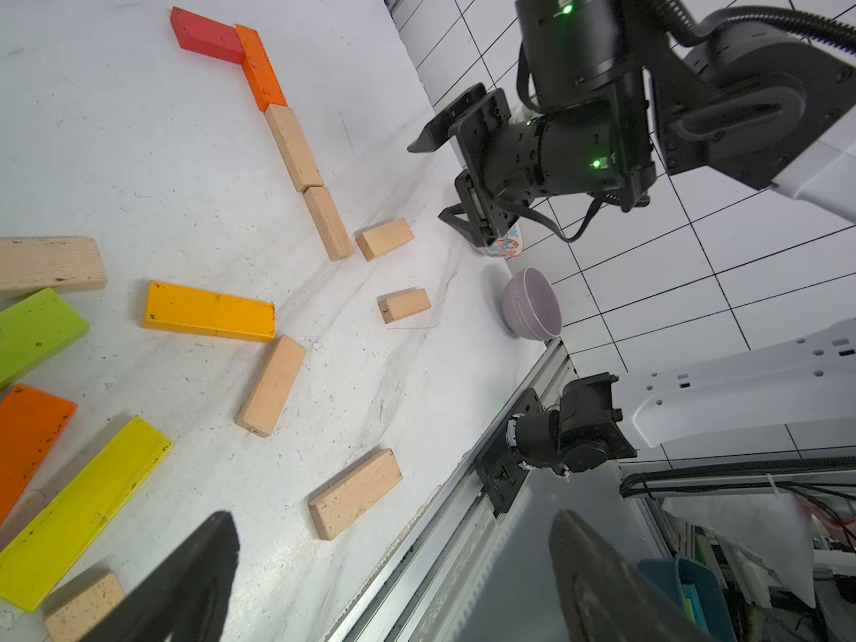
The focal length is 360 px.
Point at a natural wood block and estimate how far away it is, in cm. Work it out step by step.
Pixel: (354, 493)
Endpoints: (315, 524), (397, 463)
Size in pixels = sqrt((397 - 315)**2 + (524 - 463)**2) = 102 px
Real size ~ 9.0 cm
Depth = focal length * real size / size in pixels = 360 * 9.0 / 102 = 31.8 cm
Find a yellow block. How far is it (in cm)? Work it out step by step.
Pixel: (26, 571)
Endpoints: (56, 496), (97, 536)
Size in pixels = sqrt((97 - 56)**2 + (536 - 496)**2) = 57 px
Real size ~ 2.9 cm
Depth = focal length * real size / size in pixels = 360 * 2.9 / 57 = 18.3 cm
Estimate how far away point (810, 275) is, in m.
0.490
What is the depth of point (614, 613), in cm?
6.7
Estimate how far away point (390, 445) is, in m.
0.360
